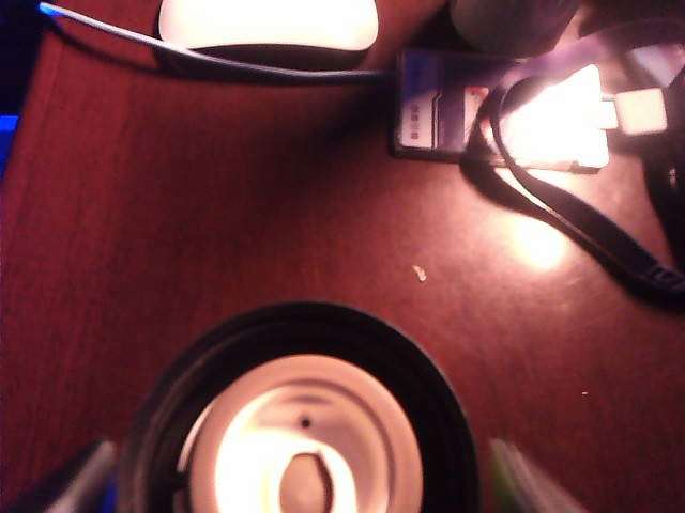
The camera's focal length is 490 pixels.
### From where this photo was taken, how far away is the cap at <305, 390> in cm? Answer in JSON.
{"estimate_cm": 9}

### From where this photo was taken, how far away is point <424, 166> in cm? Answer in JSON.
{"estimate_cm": 24}

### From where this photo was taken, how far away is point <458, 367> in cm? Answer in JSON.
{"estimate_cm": 20}

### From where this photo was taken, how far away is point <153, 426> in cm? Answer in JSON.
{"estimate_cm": 8}

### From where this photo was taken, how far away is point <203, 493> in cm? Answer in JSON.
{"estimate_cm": 8}

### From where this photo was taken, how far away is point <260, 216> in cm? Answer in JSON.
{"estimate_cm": 22}

